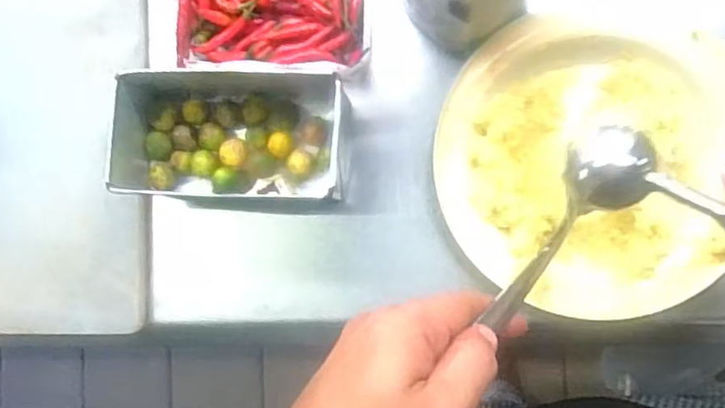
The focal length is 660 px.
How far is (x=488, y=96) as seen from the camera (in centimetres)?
45.3

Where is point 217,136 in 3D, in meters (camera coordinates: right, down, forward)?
(-0.110, -0.051, 0.495)

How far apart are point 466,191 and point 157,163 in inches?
9.10

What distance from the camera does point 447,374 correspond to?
0.868 ft

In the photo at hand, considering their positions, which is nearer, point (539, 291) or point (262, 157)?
point (539, 291)

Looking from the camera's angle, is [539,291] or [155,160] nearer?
[539,291]

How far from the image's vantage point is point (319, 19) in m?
0.477

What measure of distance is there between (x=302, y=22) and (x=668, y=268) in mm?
305

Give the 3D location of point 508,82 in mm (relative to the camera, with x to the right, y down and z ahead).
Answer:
(101, -83, 454)

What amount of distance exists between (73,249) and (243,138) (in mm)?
162

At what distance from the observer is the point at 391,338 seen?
0.267m

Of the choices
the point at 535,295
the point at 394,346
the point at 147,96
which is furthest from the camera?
the point at 147,96

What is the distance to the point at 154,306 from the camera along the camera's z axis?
1.680 ft

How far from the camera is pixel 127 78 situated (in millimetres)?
467

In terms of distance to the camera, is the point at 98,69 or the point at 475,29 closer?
the point at 475,29

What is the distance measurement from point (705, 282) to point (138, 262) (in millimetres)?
405

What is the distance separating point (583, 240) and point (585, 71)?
116mm

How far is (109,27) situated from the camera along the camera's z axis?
514mm

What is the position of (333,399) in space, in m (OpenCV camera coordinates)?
(-0.011, 0.077, 0.257)

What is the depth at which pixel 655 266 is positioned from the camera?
1.409 ft

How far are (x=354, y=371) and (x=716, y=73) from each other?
32.8cm

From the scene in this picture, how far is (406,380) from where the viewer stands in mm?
258

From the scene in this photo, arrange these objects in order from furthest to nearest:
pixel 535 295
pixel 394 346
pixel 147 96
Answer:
1. pixel 147 96
2. pixel 535 295
3. pixel 394 346
